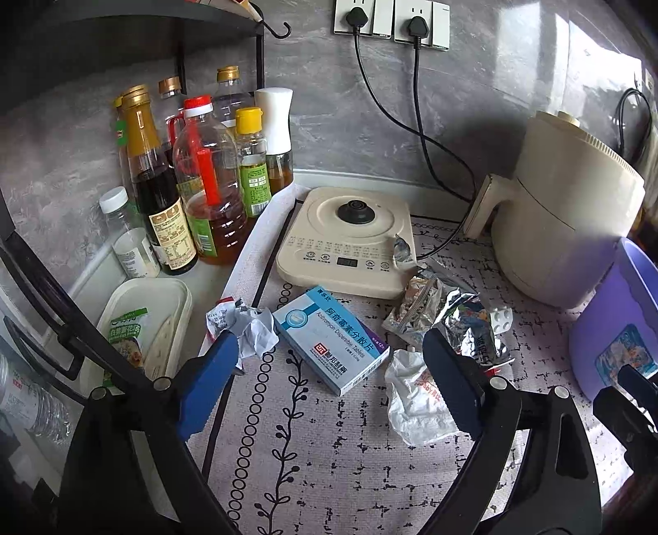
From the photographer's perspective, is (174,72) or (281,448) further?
(174,72)

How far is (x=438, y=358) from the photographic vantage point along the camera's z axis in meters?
0.096

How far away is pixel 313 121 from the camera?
0.378 meters

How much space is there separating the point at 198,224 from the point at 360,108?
302 millimetres

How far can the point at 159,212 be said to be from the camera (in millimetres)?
244

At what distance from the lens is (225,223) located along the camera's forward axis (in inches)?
11.47

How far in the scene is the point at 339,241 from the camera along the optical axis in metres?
0.329

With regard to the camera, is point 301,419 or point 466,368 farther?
point 301,419

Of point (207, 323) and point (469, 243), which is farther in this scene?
point (469, 243)

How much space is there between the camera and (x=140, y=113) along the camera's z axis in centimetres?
17.4

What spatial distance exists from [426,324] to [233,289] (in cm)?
20.2

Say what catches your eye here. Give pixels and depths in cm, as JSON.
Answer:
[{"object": "patterned mat", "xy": [329, 465], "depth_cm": 15.9}, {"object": "white blister pack", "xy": [502, 321], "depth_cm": 24.9}, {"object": "white wrapper", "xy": [415, 395], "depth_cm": 19.4}, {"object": "blue-and-white medicine box", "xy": [329, 338], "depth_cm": 22.9}, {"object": "lidded food tub", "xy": [152, 298], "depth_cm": 25.7}]

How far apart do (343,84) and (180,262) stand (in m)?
0.360

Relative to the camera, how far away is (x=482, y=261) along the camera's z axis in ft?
1.158

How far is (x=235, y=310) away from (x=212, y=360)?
0.424 ft

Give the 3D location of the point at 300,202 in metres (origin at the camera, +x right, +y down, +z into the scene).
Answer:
(-0.050, -0.109, 0.445)

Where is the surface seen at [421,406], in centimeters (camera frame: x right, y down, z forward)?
(8.4, 12.9, 19.1)

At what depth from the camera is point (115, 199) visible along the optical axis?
21.3 centimetres
